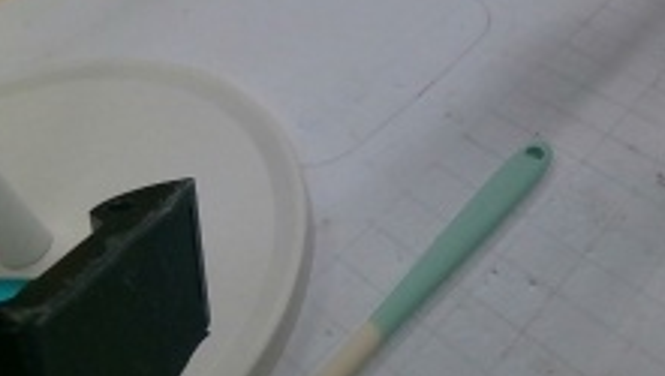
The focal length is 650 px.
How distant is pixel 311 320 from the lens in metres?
0.234

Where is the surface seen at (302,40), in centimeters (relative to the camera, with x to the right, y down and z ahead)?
(-1.4, -7.4, 33.0)

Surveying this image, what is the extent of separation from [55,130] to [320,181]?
0.117m

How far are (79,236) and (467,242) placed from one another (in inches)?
5.70

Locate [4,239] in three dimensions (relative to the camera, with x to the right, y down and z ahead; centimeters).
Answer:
(-11.1, 1.7, 24.0)

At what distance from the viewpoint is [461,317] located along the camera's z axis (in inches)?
8.85

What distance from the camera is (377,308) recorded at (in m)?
0.227

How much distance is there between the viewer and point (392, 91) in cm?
29.9

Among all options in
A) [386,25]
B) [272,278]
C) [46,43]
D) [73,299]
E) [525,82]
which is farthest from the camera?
[46,43]

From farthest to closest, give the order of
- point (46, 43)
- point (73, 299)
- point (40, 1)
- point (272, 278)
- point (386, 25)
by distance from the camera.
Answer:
1. point (40, 1)
2. point (46, 43)
3. point (386, 25)
4. point (272, 278)
5. point (73, 299)

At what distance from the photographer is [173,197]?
3.71 inches

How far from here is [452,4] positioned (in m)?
0.333

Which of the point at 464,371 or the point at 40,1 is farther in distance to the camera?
the point at 40,1

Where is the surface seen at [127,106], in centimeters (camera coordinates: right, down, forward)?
(-8.8, -3.6, 30.0)

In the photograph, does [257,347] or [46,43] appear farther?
[46,43]

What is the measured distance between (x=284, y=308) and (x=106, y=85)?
148 mm

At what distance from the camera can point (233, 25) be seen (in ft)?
1.129

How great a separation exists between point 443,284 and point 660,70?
0.501 feet

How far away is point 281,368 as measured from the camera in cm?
22.4

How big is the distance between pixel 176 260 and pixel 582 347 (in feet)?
0.541

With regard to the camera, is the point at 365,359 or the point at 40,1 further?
the point at 40,1

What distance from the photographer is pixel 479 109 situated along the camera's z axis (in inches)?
11.20

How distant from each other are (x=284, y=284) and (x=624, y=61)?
190 millimetres
